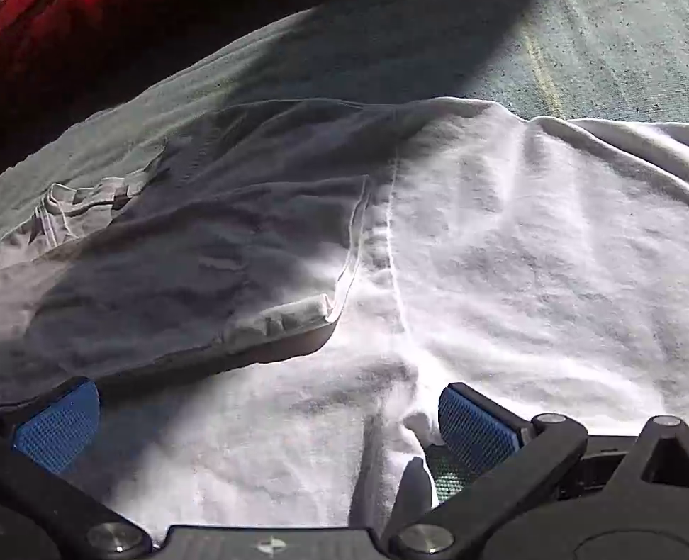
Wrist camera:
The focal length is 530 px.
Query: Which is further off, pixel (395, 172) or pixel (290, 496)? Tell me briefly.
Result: I'd go with pixel (395, 172).
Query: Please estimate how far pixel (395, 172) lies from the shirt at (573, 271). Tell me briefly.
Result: About 9.8 centimeters.
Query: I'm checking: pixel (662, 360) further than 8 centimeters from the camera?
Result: yes
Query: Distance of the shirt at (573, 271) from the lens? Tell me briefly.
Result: It's 18.2 centimeters away.
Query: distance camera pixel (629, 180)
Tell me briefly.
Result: Roughly 19.1 centimeters from the viewpoint.
